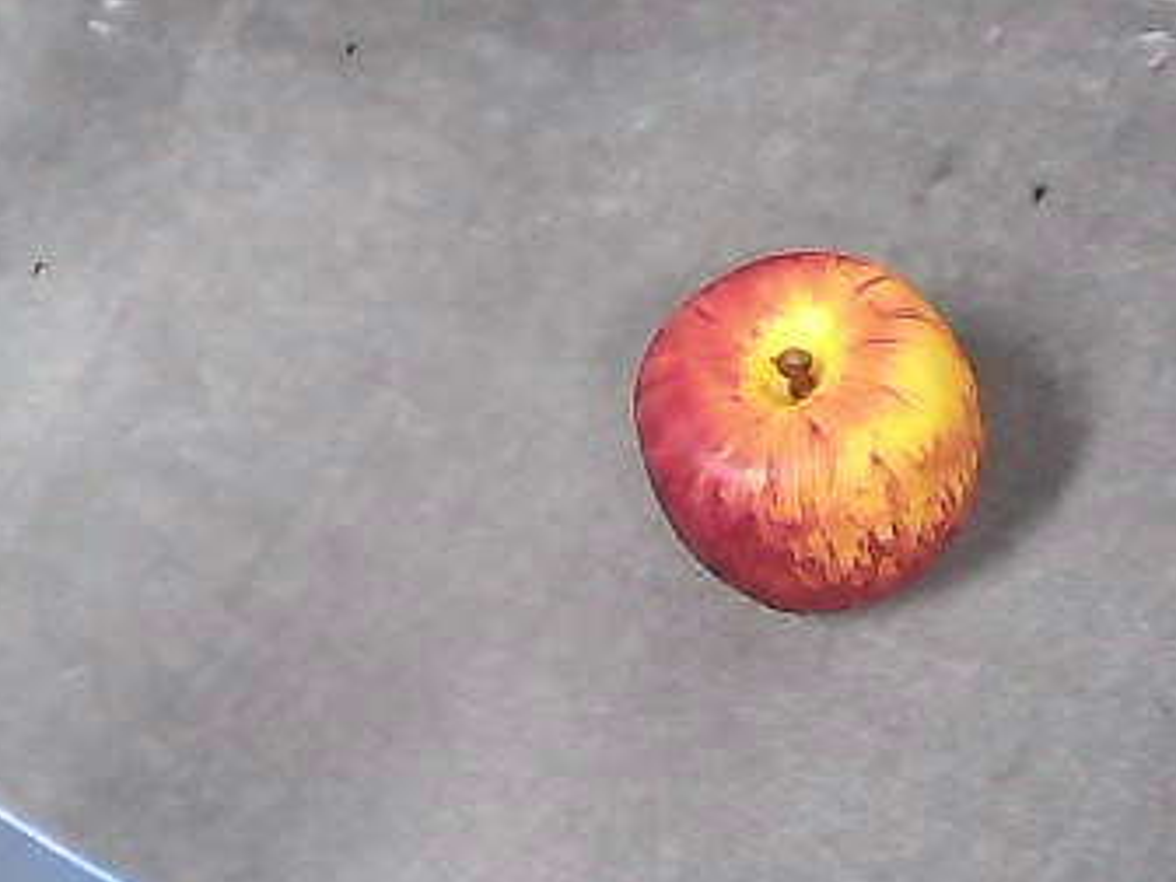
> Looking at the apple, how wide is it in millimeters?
66 mm.
